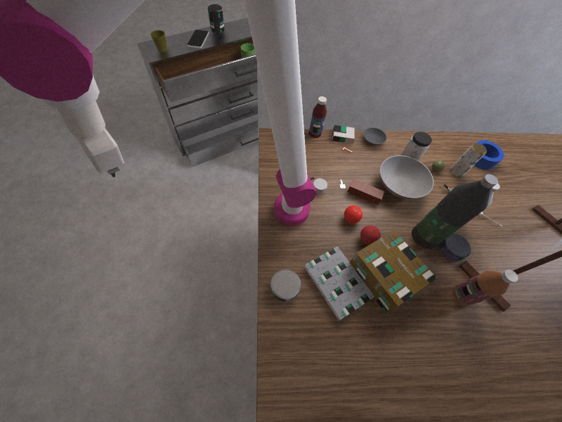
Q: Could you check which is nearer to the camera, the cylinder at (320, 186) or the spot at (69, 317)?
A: the cylinder at (320, 186)
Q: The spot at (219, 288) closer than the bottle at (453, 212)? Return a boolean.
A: false
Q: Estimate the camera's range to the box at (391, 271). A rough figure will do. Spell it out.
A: seven hundred fifty-two millimetres
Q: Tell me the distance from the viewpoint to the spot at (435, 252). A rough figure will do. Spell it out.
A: eight hundred eighty-six millimetres
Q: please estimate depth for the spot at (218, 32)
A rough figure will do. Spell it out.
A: one thousand four hundred eighty-nine millimetres
